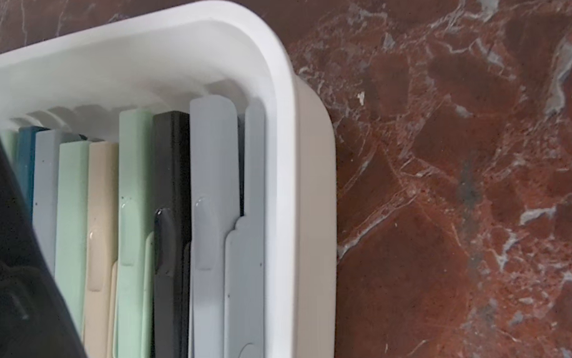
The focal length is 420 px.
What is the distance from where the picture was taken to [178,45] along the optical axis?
20.9 cm

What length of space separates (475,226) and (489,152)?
0.03m

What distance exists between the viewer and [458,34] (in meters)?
0.19

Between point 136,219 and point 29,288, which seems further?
point 136,219

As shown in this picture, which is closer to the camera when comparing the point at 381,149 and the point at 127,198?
the point at 381,149

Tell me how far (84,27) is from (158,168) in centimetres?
18.4

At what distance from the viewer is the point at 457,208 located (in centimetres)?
18.5

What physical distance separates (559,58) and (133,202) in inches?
8.79

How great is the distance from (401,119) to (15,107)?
0.28 metres

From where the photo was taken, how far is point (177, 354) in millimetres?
221

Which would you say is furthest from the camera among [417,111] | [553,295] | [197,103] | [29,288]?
[197,103]

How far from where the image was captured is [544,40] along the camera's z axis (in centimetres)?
17.3

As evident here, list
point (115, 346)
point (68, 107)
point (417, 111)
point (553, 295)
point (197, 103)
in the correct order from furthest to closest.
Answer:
point (68, 107) > point (115, 346) > point (197, 103) > point (417, 111) > point (553, 295)

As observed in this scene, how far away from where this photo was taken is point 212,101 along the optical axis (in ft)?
0.73

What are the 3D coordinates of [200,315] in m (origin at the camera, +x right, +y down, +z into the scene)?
(-0.042, 0.064, 0.216)

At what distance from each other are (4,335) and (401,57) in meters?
0.19

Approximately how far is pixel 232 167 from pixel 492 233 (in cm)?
13.1

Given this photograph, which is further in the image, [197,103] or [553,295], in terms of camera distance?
[197,103]

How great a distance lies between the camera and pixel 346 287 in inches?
8.34

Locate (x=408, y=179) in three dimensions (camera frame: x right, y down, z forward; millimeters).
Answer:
(61, 0, 200)

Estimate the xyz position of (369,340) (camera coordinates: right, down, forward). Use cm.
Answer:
(4.2, 7.4, 20.2)

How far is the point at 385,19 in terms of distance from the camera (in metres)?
0.22

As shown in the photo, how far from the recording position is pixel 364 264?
208 millimetres
